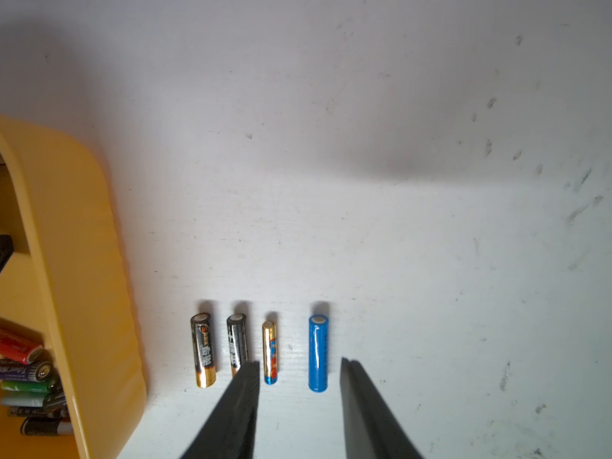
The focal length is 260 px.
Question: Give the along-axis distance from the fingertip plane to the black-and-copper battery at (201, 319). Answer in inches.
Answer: Around 3 in to go.

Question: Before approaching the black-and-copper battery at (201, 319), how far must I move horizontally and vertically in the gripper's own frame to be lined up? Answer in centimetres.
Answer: It's 7 cm to the left and 5 cm down.

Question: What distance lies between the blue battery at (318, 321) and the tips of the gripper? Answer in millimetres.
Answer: 82 mm, roughly.

